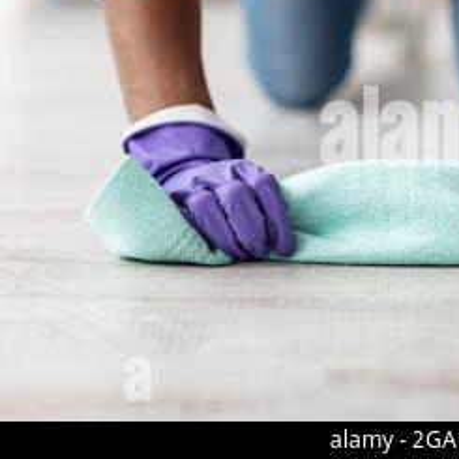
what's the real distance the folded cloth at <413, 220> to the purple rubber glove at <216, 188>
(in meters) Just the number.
0.14
